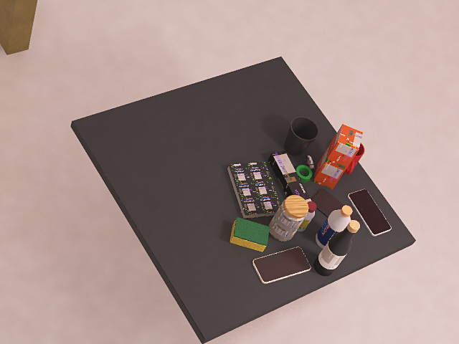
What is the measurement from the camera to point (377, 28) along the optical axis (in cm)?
439.1

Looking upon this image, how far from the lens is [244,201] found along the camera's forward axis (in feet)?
9.142

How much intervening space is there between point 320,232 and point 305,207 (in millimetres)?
127

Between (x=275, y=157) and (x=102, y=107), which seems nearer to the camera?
(x=275, y=157)

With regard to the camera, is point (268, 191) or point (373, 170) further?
point (373, 170)

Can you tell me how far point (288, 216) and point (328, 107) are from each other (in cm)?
143.2

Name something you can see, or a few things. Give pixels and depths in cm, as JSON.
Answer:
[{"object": "box", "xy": [338, 156], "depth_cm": 281.2}]

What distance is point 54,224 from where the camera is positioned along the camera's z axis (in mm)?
3352

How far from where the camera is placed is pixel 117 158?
9.090ft

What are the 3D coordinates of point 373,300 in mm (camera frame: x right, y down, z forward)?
(521, 466, 3552)

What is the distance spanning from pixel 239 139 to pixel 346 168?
0.336 meters

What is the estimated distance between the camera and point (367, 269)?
3.624 m

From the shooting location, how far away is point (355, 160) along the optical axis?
294.5cm

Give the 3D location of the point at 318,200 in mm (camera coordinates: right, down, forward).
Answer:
(262, 83, 2883)

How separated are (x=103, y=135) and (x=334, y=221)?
699 millimetres

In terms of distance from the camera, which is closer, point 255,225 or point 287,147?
point 255,225

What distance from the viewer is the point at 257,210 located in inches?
109.54

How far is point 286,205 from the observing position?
8.772 feet
